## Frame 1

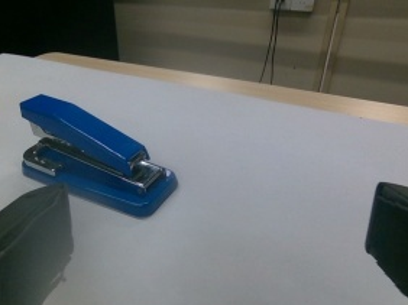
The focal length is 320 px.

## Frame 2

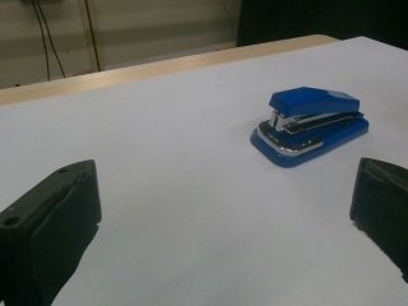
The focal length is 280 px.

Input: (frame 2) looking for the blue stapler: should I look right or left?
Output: right
